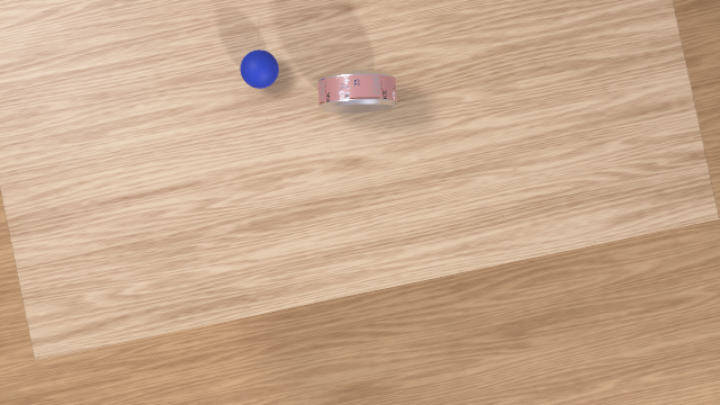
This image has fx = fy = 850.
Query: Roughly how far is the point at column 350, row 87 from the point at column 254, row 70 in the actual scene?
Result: Approx. 11.6 cm
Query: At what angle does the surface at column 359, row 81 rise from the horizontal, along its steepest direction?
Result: Approx. 3°
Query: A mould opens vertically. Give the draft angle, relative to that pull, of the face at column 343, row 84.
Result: Approx. 71°
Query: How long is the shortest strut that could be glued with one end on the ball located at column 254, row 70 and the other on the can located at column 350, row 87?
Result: Approx. 4.9 cm
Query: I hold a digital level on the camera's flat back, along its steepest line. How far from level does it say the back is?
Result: Approx. 1°
